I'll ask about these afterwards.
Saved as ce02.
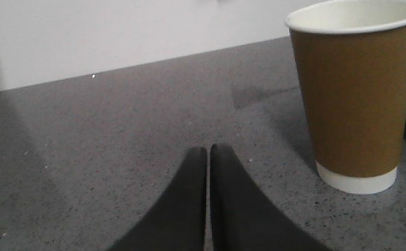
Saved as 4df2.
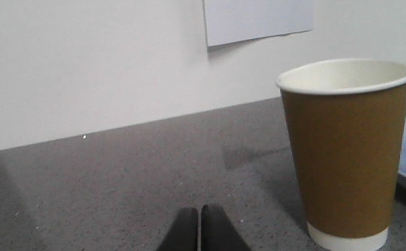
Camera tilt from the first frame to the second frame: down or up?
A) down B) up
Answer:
B
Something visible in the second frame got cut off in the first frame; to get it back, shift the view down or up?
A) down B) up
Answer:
B
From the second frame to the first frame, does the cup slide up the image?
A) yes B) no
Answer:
A
